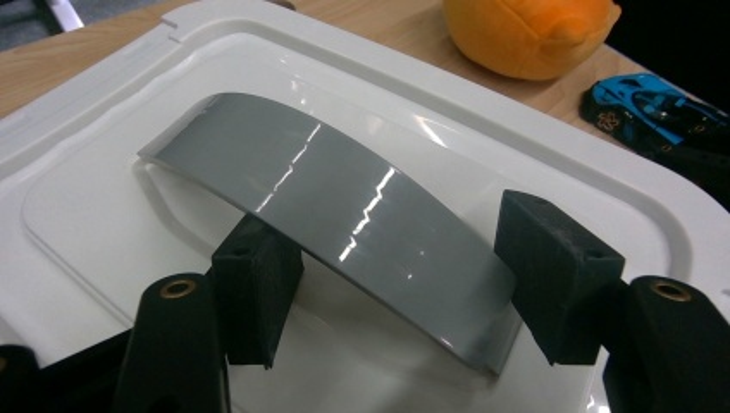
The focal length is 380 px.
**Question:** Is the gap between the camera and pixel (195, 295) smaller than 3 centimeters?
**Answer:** No.

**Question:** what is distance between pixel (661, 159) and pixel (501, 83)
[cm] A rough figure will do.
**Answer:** 15

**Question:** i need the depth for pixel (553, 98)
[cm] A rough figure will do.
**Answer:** 34

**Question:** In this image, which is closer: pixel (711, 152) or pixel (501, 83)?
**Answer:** pixel (711, 152)

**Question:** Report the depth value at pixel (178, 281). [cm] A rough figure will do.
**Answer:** 7

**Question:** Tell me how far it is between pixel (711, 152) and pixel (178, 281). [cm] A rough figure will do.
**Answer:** 31

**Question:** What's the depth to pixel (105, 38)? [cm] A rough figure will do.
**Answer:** 37

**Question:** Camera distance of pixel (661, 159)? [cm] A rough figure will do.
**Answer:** 26

